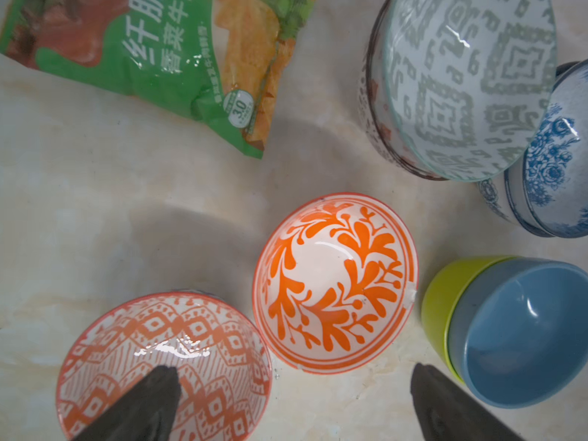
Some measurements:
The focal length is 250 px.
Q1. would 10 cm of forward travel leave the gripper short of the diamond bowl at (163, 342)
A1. Nope.

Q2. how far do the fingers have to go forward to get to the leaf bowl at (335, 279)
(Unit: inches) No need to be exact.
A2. 4 in.

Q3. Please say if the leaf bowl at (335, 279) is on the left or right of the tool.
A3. Right.

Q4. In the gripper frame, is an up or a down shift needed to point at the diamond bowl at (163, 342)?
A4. Down.

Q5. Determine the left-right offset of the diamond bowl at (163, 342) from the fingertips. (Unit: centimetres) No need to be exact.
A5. Left 9 cm.

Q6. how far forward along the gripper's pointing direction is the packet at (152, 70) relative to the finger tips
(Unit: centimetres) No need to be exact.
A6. 10 cm.

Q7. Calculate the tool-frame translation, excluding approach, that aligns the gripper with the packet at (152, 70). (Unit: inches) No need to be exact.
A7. Left 3 in, up 4 in.

